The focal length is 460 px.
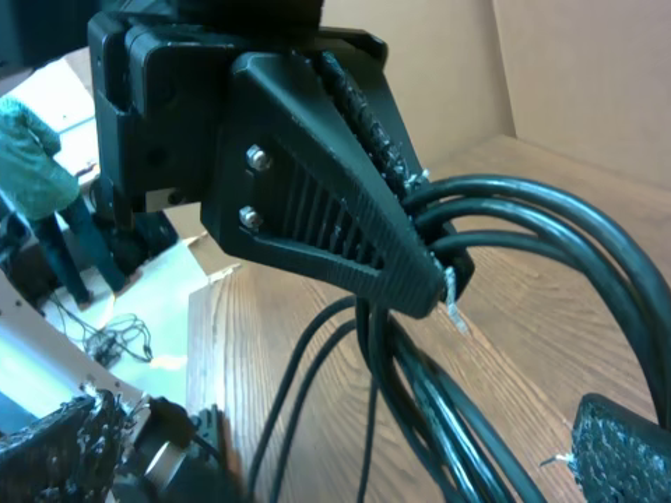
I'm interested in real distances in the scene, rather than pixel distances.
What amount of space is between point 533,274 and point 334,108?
585mm

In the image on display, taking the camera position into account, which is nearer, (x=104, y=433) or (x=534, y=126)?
(x=104, y=433)

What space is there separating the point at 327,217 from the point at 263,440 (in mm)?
520

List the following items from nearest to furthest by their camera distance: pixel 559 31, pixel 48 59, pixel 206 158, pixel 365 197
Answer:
pixel 365 197
pixel 206 158
pixel 48 59
pixel 559 31

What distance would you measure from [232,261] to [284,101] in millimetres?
913

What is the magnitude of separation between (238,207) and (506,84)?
101.9 centimetres

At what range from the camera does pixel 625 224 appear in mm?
639

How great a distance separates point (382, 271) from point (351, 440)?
1.510ft

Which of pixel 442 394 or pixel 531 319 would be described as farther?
pixel 531 319

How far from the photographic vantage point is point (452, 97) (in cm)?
98.6

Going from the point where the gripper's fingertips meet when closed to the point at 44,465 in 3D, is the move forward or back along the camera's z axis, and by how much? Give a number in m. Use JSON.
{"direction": "back", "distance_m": 0.025}

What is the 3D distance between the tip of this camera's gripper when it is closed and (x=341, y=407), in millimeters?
506

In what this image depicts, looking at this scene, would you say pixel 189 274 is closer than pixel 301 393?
No

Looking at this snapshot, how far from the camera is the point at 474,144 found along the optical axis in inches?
41.43

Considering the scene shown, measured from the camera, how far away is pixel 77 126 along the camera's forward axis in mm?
3365

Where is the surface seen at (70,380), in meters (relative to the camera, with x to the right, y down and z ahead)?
(-0.226, 0.111, 0.397)

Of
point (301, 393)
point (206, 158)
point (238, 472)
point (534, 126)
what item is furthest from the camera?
point (534, 126)

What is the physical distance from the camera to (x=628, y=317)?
0.289ft

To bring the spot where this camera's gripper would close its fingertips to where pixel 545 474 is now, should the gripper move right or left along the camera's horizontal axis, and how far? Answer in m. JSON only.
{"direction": "right", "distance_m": 0.191}

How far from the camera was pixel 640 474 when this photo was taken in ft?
0.24

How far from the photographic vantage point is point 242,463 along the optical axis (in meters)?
0.56

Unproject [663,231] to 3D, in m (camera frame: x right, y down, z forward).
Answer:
(0.450, -0.028, 0.599)

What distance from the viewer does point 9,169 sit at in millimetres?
2596

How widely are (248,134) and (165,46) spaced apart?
0.03 meters

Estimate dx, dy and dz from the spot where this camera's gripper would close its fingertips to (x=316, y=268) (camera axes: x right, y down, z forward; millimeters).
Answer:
(-9, -29, 40)

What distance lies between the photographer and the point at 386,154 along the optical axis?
125 mm

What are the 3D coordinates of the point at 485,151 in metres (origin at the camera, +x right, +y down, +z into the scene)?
(0.340, -0.226, 1.010)
